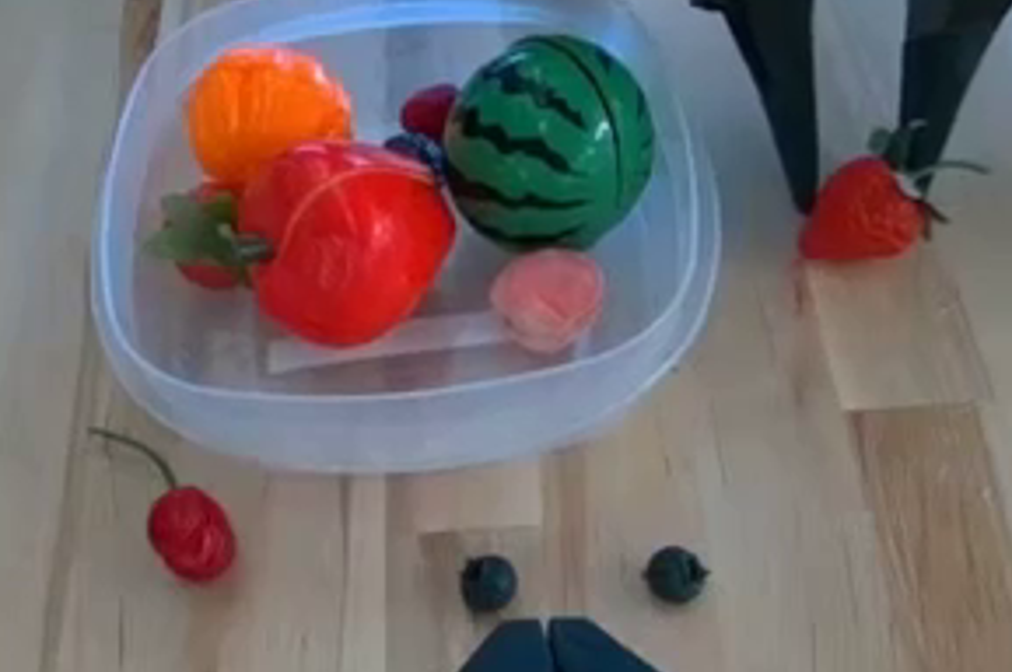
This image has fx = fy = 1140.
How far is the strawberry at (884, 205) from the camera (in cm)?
34.6
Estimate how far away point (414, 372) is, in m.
0.342
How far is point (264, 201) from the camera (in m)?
0.311
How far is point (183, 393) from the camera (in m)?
0.314
